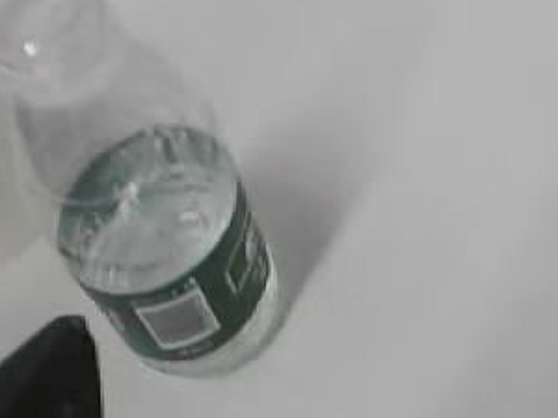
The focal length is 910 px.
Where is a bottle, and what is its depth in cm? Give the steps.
Location: (127, 169)
Opposite edges: (28, 200), (212, 119)
Size in the image = √((212 − 28)² + (200 − 119)²) = 201 px
True size ≈ 5.7 cm
Distance = focal length × true size ÷ size in the image = 910 × 5.7 ÷ 201 = 25.8 cm
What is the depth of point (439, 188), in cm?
37.5
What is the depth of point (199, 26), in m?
0.442
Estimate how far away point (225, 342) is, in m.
0.320
